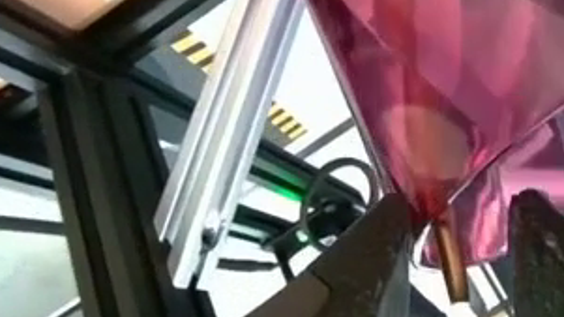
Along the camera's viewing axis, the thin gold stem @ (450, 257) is 102 millimeters out.
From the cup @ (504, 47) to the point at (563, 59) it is 10 millimeters.
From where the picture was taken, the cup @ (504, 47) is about 97 millimeters away.
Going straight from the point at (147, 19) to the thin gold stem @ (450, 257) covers 185 millimeters.
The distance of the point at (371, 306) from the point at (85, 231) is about 171 millimeters.
